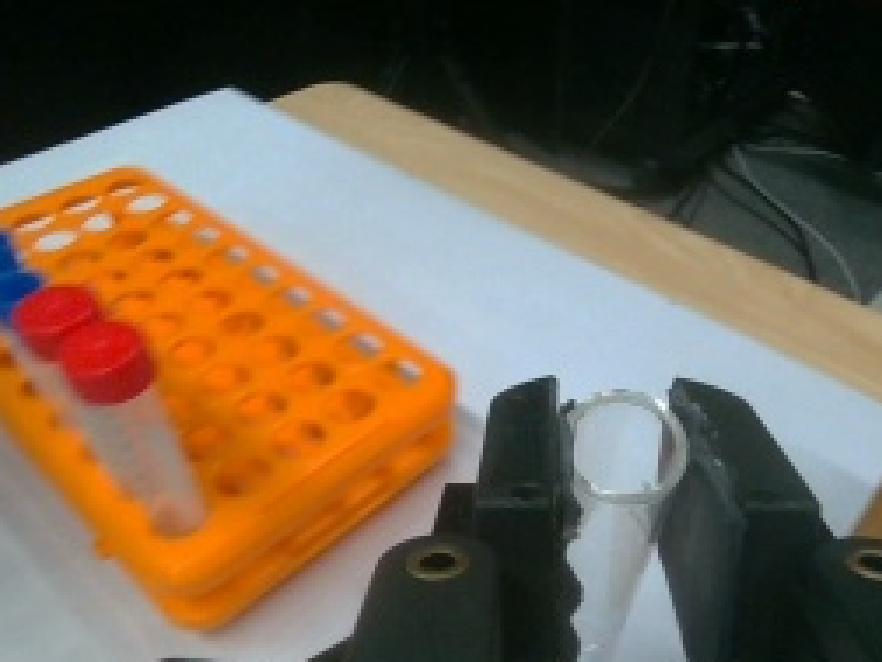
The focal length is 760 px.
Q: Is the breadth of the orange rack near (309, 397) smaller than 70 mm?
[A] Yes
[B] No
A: B
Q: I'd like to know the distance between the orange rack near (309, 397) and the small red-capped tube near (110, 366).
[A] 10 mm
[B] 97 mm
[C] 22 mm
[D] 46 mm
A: B
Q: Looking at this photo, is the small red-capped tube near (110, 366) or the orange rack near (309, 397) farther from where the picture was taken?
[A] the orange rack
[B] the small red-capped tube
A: A
